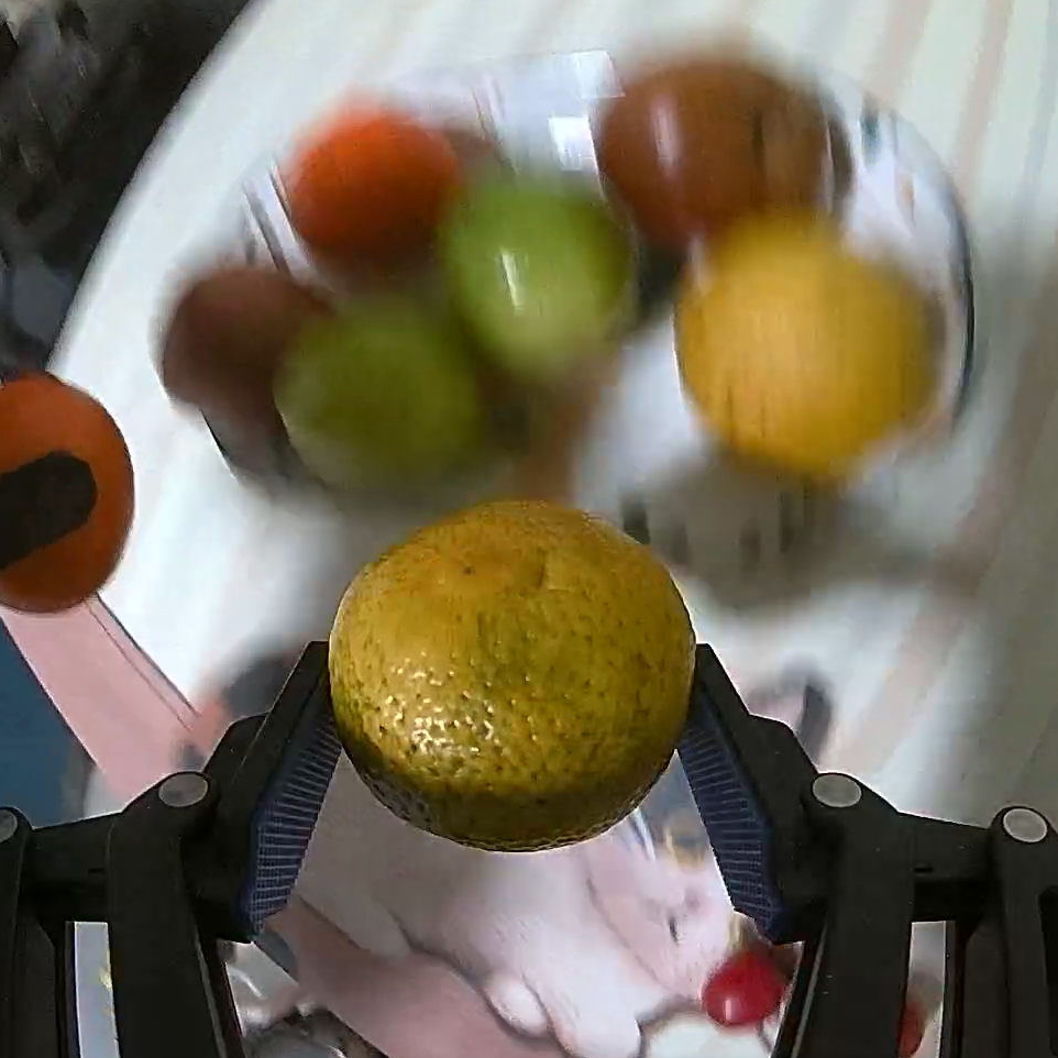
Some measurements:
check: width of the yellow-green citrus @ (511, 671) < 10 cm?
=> yes
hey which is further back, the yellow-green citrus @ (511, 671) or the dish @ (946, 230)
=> dish
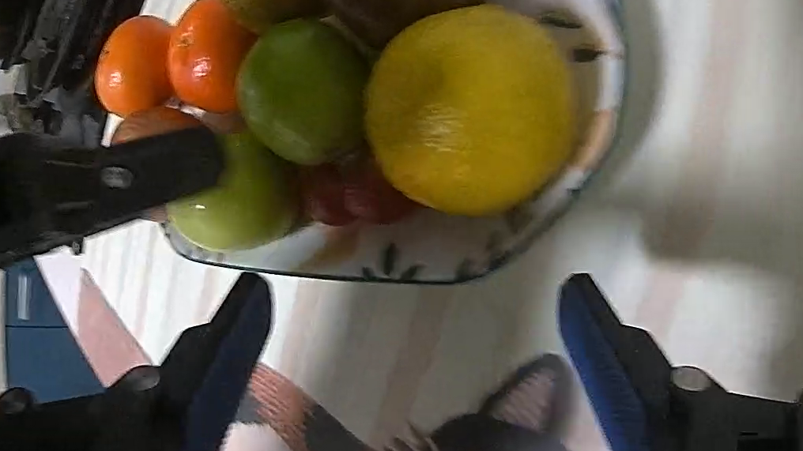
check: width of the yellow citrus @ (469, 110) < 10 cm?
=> yes
